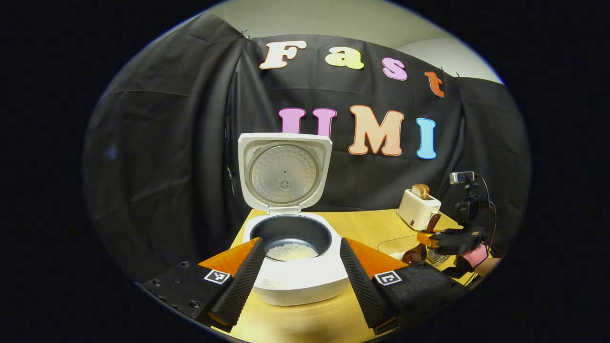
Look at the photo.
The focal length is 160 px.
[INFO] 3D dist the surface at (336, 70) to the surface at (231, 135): 0.69 m
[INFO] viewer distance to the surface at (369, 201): 0.84 m
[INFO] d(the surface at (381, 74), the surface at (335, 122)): 0.46 m
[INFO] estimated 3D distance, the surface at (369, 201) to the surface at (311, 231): 0.57 m
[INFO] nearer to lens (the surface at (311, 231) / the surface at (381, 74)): the surface at (311, 231)
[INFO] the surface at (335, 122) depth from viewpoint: 0.71 m
